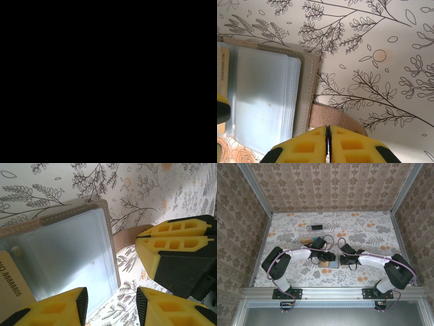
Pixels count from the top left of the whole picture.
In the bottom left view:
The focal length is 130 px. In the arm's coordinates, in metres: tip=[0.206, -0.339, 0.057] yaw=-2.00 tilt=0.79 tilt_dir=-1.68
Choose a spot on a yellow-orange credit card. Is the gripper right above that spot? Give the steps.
Yellow-orange credit card: at (10, 294)
Going straight down, the gripper lands at: (85, 277)
Offset right in the picture ~ -0.054 m
Offset up in the picture ~ 0.009 m, ignoring height (the point only appears below the landing spot because of the viewpoint)
Picture right, in the arm's axes = (cos(yaw), sin(yaw)) = (cos(-2.00), sin(-2.00)) = (-0.416, -0.909)
Picture up, in the arm's axes = (-sin(yaw), cos(yaw)) = (0.909, -0.416)
Move = offset right * picture right + offset up * picture up = -0.054 * (-0.416, -0.909) + 0.009 * (0.909, -0.416) = (0.031, 0.045) m
Goal = tip + move = (0.206, -0.339) + (0.031, 0.045) = (0.237, -0.294) m
Distance to move = sqrt(0.031**2 + 0.045**2) = 0.055 m
Lined up (within 0.02 m)? 0.055 >= 0.02, so no
